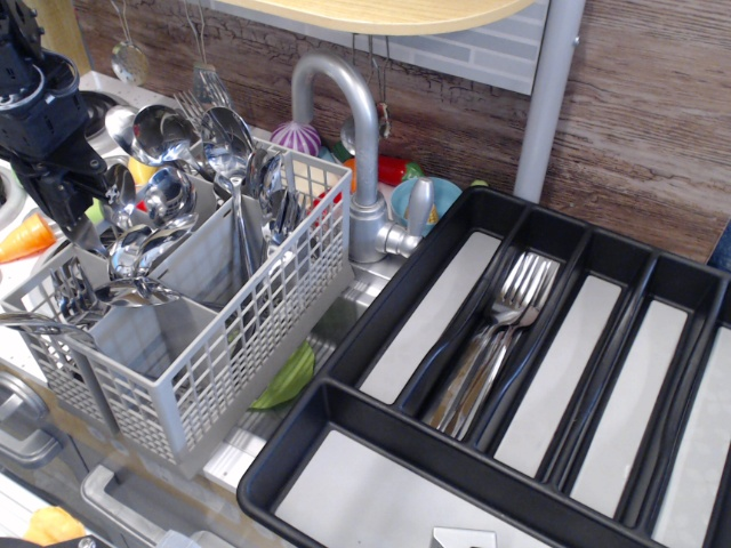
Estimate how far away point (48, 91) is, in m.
0.409
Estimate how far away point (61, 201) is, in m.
0.447
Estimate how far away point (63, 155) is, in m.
0.425
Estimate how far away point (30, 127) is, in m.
0.406
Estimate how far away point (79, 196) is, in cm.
46.8
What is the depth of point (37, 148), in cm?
41.8
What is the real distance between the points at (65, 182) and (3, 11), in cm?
10.4
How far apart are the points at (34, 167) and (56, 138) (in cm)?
3.5
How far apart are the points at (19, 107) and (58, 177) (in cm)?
5.2
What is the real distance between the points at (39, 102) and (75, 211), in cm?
8.7
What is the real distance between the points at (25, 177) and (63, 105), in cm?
5.7
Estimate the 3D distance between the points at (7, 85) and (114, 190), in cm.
8.5
